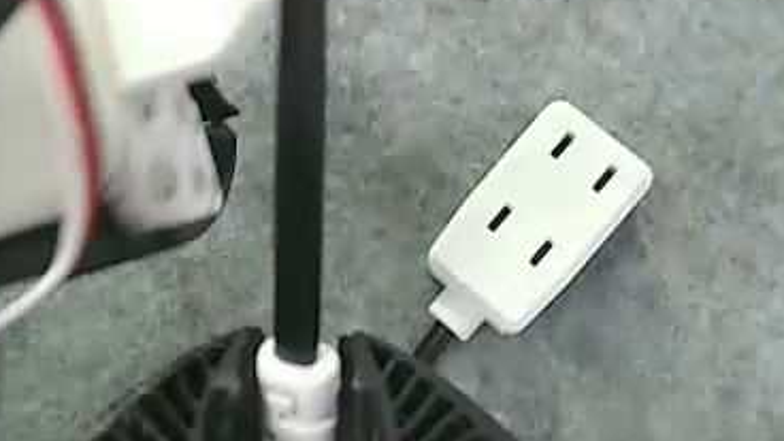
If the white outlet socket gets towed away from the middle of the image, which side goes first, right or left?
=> right
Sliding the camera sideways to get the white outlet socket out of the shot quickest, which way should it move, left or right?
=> left
